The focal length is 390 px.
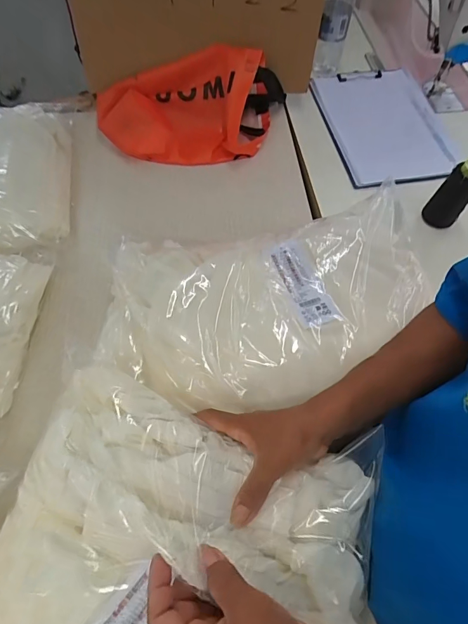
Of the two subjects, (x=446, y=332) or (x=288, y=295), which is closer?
(x=446, y=332)

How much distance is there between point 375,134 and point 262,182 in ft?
0.76

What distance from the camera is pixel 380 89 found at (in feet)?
2.48

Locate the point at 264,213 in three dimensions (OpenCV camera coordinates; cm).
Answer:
(5.1, -16.2, 63.9)

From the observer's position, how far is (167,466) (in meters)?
0.35

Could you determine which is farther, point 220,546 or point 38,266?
point 38,266

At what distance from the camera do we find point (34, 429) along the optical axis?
49.3cm

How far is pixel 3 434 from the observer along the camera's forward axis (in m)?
0.48

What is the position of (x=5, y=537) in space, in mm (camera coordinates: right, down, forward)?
(-225, 222, 382)

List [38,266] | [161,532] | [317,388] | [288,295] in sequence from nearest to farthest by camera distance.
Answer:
[161,532] → [317,388] → [288,295] → [38,266]

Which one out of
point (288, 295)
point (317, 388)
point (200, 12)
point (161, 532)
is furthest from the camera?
point (200, 12)

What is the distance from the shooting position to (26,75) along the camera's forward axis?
5.464ft

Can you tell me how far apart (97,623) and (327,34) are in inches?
35.77

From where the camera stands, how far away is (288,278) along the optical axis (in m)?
0.49

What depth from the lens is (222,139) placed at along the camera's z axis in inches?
26.69

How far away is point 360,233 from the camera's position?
49.7 centimetres

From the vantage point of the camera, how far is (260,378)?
1.427ft

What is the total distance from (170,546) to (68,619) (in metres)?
0.13

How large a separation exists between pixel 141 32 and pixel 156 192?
0.836 ft

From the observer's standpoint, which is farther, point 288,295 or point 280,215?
point 280,215

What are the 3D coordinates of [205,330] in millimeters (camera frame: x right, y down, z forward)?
(-33, 21, 444)

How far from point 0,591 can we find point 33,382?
23.3 cm

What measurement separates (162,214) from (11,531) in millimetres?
453
